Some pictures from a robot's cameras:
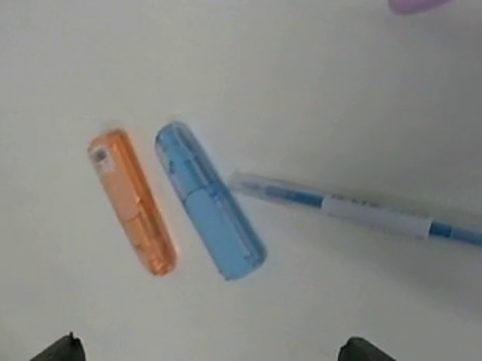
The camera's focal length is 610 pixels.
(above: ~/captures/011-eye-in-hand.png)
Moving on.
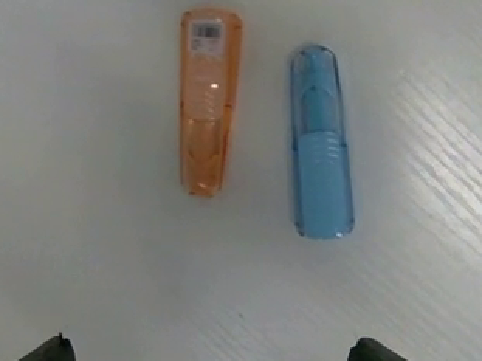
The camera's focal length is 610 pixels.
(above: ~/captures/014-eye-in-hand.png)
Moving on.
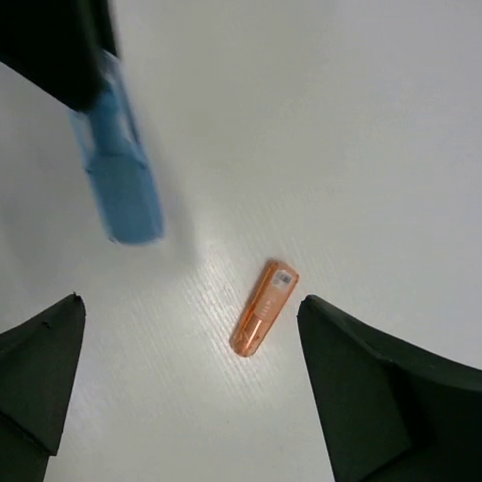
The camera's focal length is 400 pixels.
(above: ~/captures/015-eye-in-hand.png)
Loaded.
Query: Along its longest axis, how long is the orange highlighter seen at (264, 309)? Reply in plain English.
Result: About 8.6 cm, I think.
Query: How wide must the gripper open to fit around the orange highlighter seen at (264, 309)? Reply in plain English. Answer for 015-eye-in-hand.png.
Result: About 2.7 cm, judging by the image.
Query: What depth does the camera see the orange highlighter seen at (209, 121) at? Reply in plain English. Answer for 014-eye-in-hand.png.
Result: The orange highlighter seen at (209, 121) sits about 27.9 cm away.
